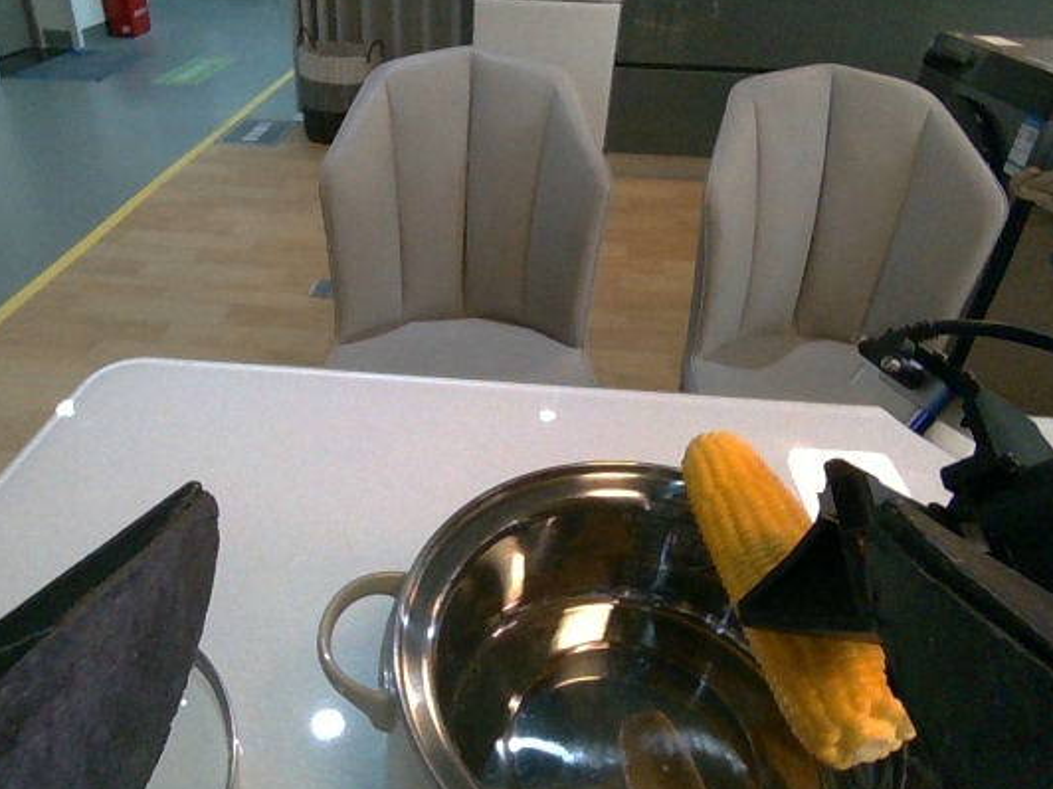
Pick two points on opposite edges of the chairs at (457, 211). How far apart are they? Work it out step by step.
Actual size ≈ 47.2 cm
Endpoints: (321, 201), (604, 222)
Size in pixels = √((604 − 321)² + (222 − 201)²) = 284 px
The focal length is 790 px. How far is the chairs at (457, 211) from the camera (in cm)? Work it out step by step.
Depth = focal length × actual size / size in pixels = 790 × 47.2 / 284 = 131.3 cm
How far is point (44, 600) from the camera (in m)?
0.075
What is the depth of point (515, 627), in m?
0.435
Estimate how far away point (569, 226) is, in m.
1.334
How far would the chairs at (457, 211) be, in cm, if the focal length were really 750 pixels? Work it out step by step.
Depth = focal length × actual size / size in pixels = 750 × 47.2 / 284 = 124.6 cm
